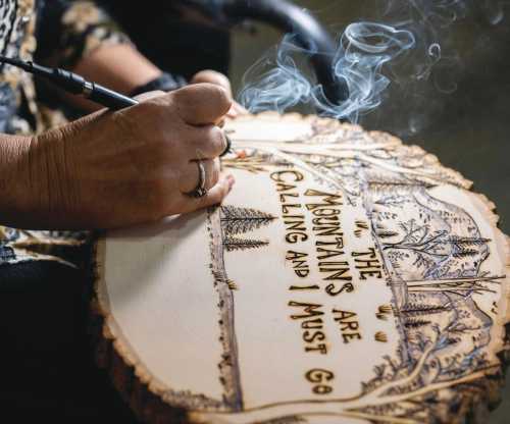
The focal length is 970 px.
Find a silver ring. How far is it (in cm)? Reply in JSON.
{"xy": [200, 182], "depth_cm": 52.4}
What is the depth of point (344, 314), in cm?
48.6
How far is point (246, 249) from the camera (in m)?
0.52
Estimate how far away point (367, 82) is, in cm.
67.2
